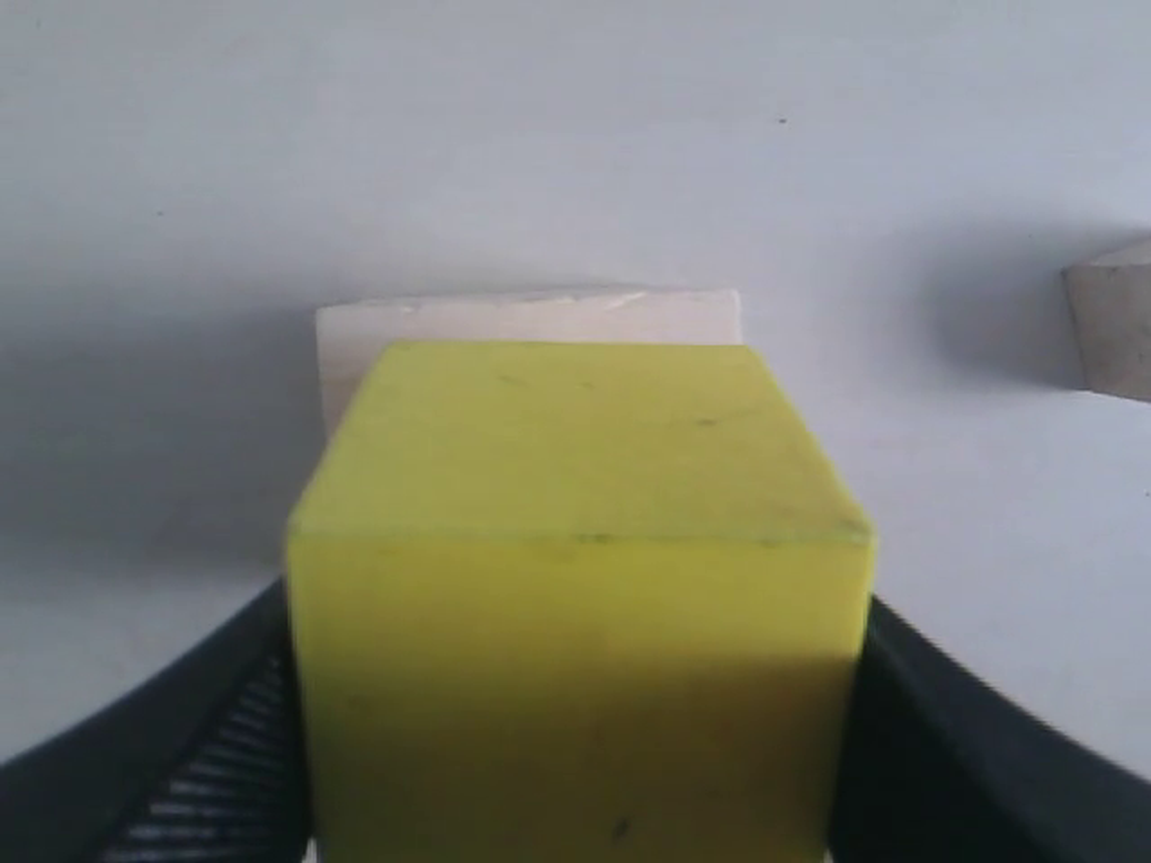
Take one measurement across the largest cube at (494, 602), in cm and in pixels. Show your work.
Physical size ~ 5.5 cm
Edges: (292, 602), (867, 602)
Size in the image = 867 - 292 = 575 px
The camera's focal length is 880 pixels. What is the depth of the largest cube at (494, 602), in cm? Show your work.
Distance = focal length * physical size / size in the image = 880 * 5.5 / 575 = 8.4 cm
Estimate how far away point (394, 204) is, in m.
0.236
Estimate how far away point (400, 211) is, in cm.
23.6
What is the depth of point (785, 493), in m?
0.089
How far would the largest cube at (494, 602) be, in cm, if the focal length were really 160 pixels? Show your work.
Distance = focal length * physical size / size in the image = 160 * 5.5 / 575 = 1.5 cm
